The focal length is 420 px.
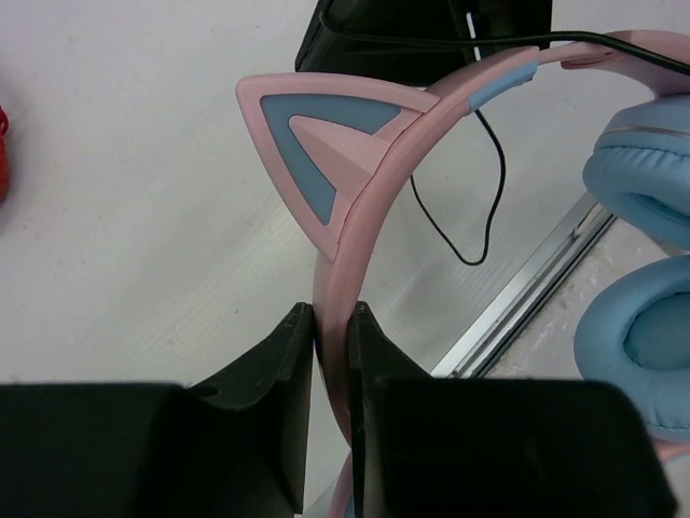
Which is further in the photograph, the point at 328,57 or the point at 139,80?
the point at 139,80

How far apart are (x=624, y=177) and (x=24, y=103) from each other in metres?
0.448

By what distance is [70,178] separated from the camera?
0.359 metres

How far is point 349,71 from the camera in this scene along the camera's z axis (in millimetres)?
165

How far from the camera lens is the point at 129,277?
1.173 feet

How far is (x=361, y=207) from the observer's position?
0.119 meters

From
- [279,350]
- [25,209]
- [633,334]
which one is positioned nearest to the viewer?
[279,350]

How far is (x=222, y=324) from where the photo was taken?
36.2 cm

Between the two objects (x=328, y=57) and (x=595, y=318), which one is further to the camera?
(x=595, y=318)

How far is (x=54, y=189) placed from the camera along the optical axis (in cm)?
35.7

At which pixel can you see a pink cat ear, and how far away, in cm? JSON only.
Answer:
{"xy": [323, 140], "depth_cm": 11.4}

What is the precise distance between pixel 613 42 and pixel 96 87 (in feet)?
1.302

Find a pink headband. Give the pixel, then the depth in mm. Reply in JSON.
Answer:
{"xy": [345, 248], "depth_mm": 123}

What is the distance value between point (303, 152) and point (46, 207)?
34.4cm

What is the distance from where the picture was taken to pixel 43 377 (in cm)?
34.6

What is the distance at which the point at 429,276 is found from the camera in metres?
0.381

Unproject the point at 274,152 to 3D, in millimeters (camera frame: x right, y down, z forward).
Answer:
(-20, -31, 115)

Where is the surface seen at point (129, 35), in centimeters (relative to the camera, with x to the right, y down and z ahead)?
(-19.5, -20.5, 37.2)

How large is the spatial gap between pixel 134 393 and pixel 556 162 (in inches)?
17.28
